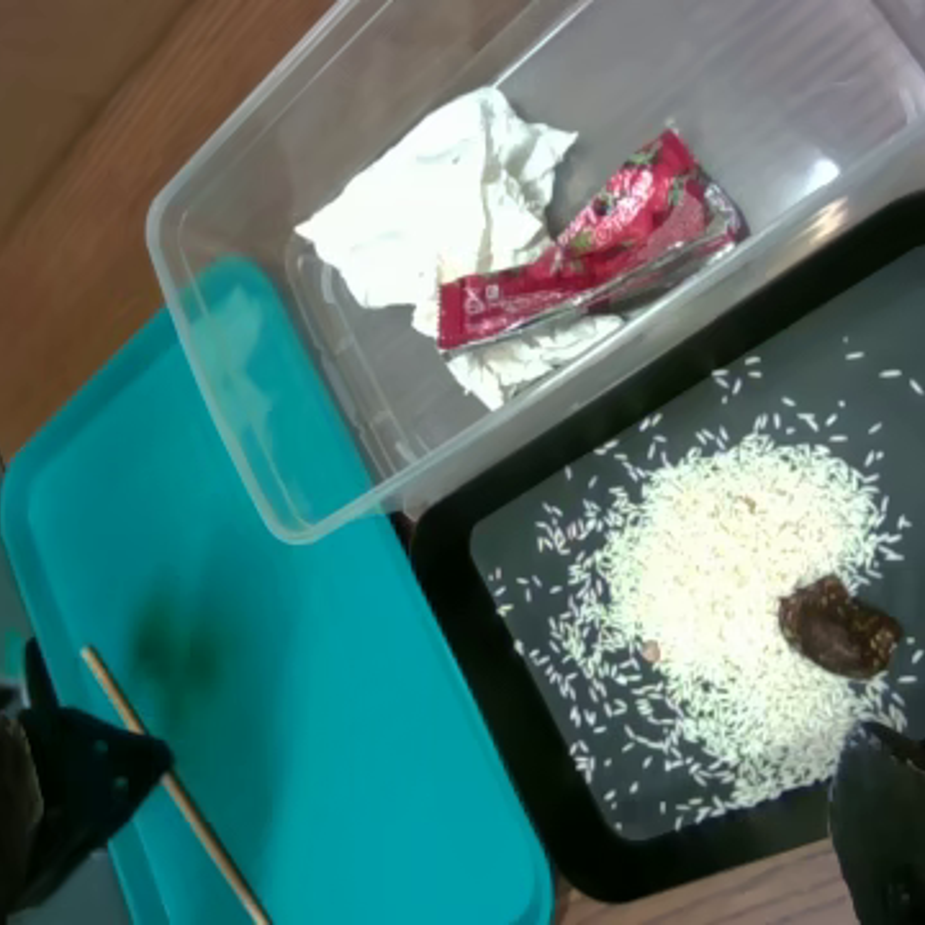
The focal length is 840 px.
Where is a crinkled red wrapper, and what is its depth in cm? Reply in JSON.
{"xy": [661, 219], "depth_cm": 35.0}
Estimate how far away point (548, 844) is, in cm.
38.0
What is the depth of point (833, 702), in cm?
33.1
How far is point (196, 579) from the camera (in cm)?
52.1
